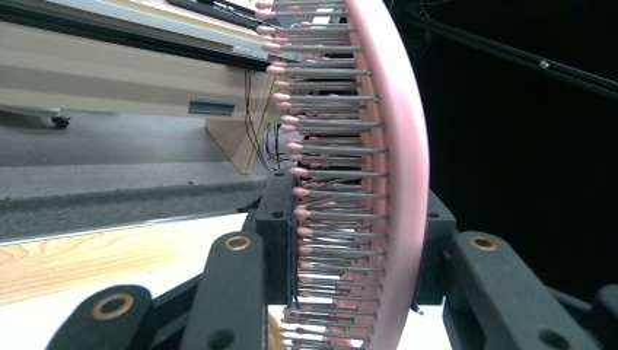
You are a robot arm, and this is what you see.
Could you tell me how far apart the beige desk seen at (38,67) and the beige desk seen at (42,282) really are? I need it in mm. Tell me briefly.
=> Close to 1057 mm.
